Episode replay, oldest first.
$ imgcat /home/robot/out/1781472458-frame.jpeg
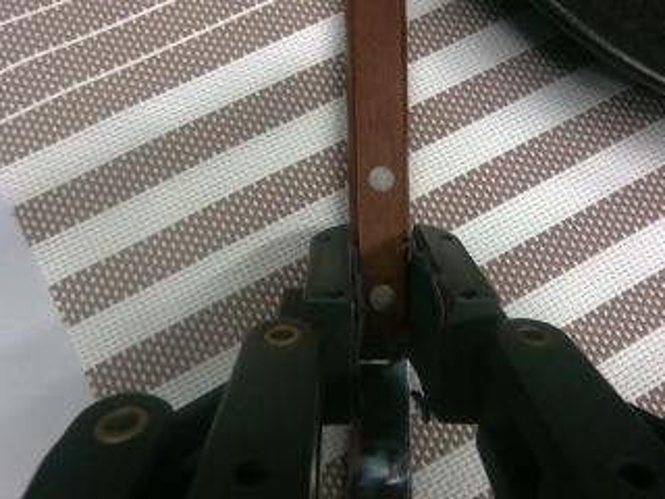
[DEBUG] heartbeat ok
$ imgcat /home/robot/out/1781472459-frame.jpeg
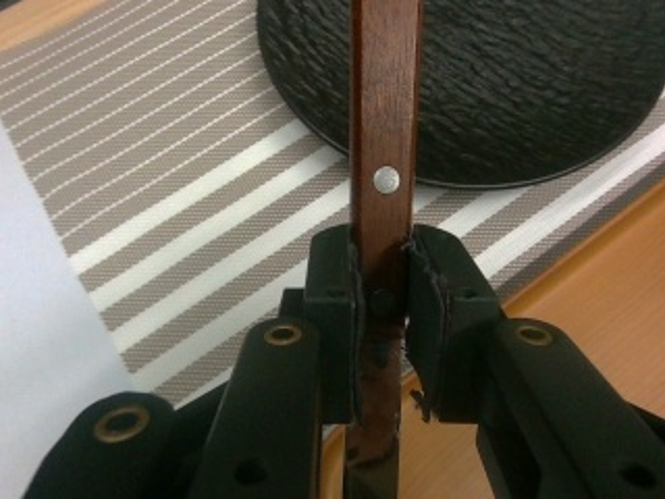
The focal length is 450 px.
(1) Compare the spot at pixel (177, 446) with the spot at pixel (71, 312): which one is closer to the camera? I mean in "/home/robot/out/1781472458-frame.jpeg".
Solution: the spot at pixel (177, 446)
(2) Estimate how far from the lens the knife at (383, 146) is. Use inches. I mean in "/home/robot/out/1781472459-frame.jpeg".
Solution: ~3.4 in
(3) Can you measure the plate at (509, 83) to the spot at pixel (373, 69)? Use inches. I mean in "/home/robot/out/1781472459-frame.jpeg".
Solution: ~6.8 in
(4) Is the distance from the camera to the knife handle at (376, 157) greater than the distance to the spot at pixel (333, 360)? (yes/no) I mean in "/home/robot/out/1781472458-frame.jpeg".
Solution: yes
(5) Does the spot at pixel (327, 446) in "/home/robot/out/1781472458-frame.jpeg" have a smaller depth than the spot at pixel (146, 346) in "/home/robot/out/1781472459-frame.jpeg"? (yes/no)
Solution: yes
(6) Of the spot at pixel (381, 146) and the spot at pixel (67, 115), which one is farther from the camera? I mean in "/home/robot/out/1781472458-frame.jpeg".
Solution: the spot at pixel (67, 115)
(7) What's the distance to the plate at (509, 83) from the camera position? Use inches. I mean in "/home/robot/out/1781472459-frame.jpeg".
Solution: ~9.0 in
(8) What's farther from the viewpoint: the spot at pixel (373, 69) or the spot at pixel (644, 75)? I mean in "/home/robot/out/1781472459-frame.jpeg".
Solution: the spot at pixel (644, 75)
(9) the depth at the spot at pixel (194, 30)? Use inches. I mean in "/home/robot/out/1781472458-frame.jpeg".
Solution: ~4.9 in
